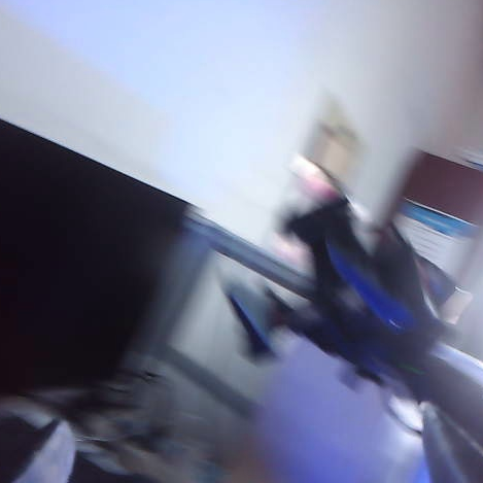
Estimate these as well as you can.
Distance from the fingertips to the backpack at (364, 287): 23.2 cm.
